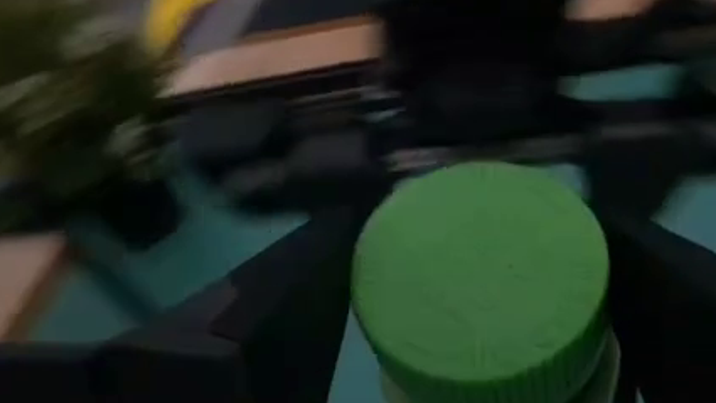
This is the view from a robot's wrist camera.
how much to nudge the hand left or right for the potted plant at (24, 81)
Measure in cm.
left: 22.9cm
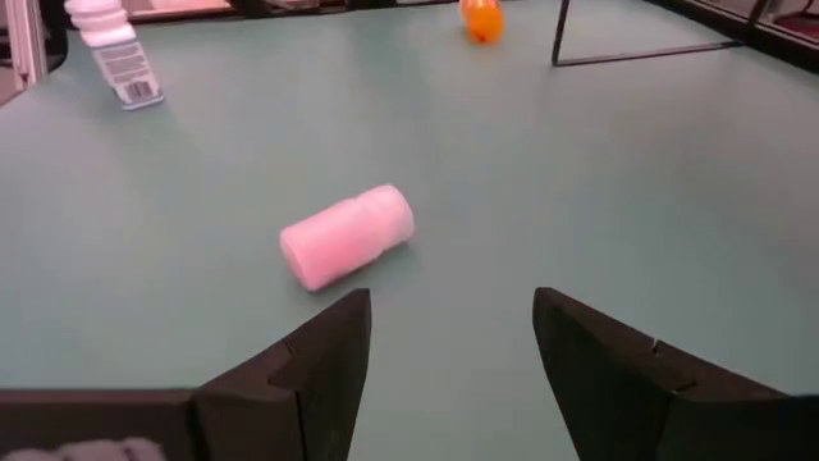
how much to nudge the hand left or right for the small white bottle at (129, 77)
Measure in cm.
left: 25.5cm
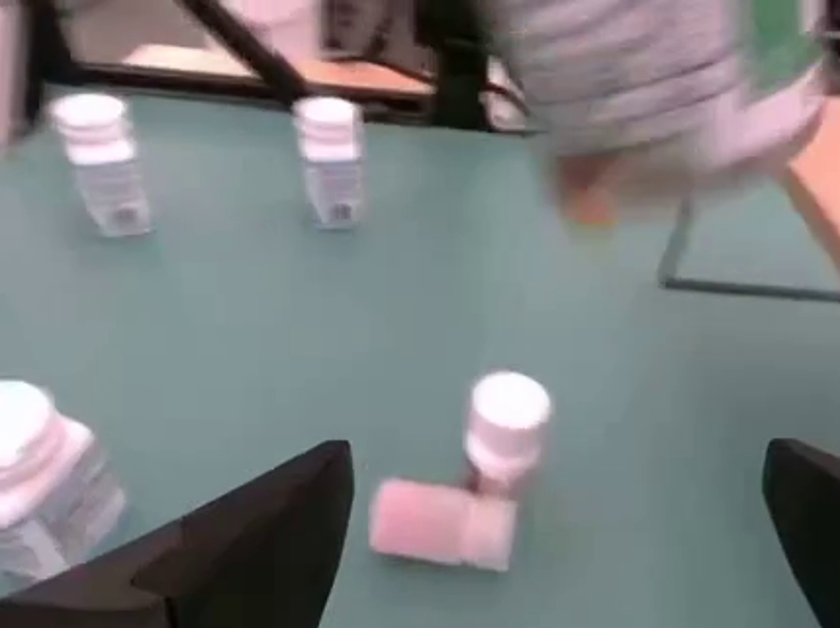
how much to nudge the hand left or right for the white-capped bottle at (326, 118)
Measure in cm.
left: 12.7cm
